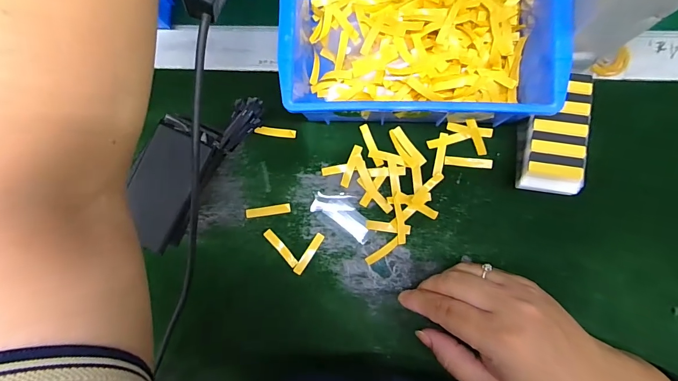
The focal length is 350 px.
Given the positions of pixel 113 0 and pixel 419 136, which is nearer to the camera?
pixel 113 0

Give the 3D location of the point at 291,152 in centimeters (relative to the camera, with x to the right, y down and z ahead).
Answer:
(-4.3, -3.4, 31.2)

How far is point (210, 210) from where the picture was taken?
1.025 feet

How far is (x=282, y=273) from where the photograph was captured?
30.2 centimetres

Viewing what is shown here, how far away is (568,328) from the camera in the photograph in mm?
212

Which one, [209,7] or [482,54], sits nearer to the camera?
[209,7]

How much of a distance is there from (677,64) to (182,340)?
0.48m

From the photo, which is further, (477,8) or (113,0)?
(477,8)

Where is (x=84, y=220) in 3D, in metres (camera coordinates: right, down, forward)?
(-0.105, 0.012, 0.144)

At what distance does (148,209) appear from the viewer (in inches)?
9.69

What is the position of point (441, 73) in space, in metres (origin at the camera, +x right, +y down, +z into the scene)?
(0.081, -0.092, 0.274)

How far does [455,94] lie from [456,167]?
0.06 metres

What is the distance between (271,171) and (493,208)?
7.63 inches

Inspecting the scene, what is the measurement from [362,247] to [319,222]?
4.3 cm

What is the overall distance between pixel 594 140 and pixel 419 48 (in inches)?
11.26

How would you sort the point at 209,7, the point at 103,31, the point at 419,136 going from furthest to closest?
the point at 419,136
the point at 209,7
the point at 103,31

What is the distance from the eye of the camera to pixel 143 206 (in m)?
0.25

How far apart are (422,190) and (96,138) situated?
23.0cm

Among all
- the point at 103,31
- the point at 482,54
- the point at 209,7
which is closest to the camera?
the point at 103,31

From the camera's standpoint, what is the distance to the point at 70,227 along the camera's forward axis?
13.6 centimetres

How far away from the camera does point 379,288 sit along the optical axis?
29.6 centimetres

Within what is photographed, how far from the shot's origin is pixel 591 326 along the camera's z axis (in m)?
0.28

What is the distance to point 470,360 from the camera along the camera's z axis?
0.22 meters
